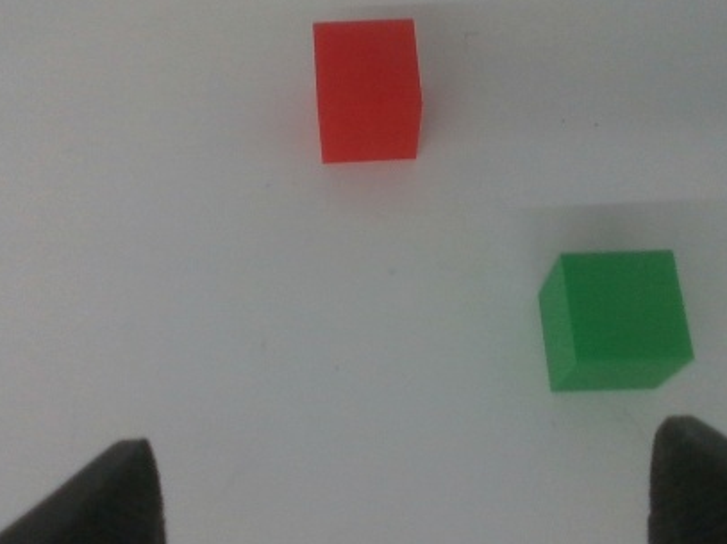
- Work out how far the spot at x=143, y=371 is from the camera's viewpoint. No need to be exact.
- 0.39 m.
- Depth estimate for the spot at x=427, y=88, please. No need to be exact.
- 0.46 m.
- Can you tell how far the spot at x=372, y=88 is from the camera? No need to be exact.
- 0.39 m.
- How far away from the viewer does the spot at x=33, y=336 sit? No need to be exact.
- 0.40 m.
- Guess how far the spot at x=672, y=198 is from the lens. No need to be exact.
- 0.43 m.
